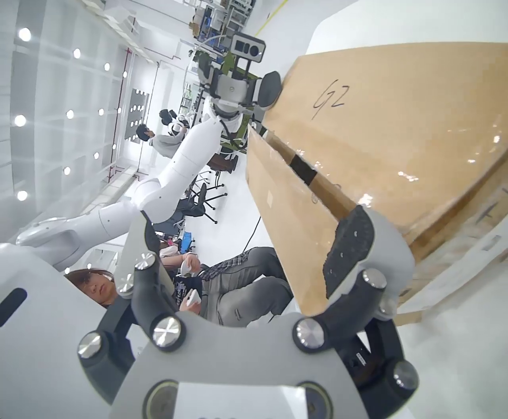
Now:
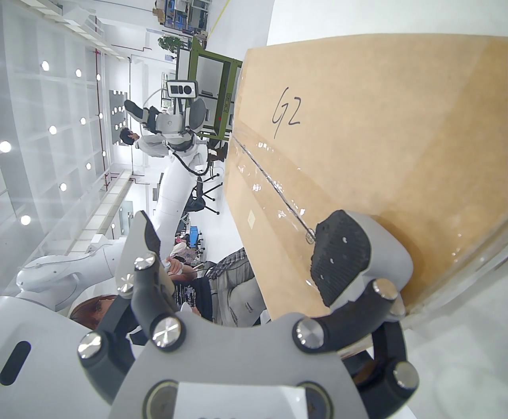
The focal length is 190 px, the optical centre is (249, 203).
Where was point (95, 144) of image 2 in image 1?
[107, 136]
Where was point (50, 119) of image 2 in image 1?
[70, 104]
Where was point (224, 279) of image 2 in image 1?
[217, 283]
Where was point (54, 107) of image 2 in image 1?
[76, 93]
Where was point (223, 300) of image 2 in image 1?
[212, 303]
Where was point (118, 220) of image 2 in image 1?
hidden
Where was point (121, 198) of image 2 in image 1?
[121, 192]
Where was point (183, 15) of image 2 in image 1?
[216, 33]
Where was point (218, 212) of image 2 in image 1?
[216, 222]
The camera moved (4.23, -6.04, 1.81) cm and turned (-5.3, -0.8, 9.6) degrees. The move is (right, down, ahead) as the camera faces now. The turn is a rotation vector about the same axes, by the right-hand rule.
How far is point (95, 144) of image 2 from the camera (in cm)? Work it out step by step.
Same point in image 1: (107, 136)
Lens distortion: too large to triangulate
Depth by eye ≈ 573.5 cm
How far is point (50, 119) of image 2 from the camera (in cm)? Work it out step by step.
Same point in image 1: (70, 104)
Lens distortion: too large to triangulate
Depth by eye ≈ 429.6 cm
